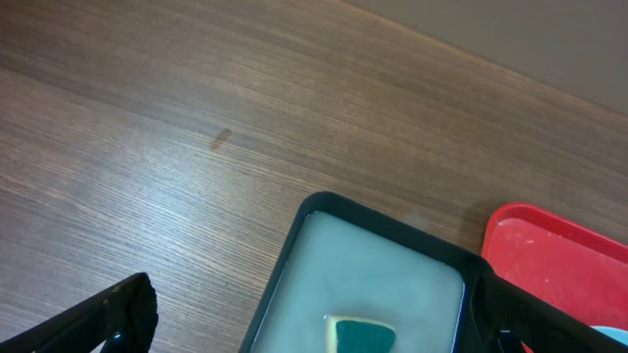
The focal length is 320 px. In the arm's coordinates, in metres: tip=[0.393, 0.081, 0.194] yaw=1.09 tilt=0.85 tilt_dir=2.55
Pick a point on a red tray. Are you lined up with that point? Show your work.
Red tray: at (556, 259)
Spot straight below the gripper: (282, 300)
Offset right in the picture ≈ 0.288 m
Offset up in the picture ≈ 0.042 m
Picture right, in the arm's axes = (cos(yaw), sin(yaw)) = (cos(1.09), sin(1.09)) = (0.462, 0.887)
Picture up, in the arm's axes = (-sin(yaw), cos(yaw)) = (-0.887, 0.462)
Move = offset right * picture right + offset up * picture up = 0.288 * (0.462, 0.887) + 0.042 * (-0.887, 0.462) = (0.096, 0.275) m
New position = tip + move = (0.393, 0.081) + (0.096, 0.275) = (0.489, 0.356) m
Distance to move = sqrt(0.096^2 + 0.275^2) = 0.291 m
Lined up (within 0.02 m)? 0.291 >= 0.02, so no
